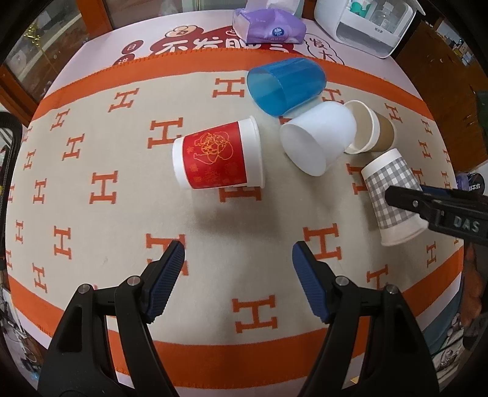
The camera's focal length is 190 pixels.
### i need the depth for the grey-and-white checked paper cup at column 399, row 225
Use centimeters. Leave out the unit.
13.8

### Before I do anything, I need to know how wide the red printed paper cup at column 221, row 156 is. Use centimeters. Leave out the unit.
5.6

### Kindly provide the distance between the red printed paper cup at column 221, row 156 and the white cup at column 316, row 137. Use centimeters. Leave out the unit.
9.7

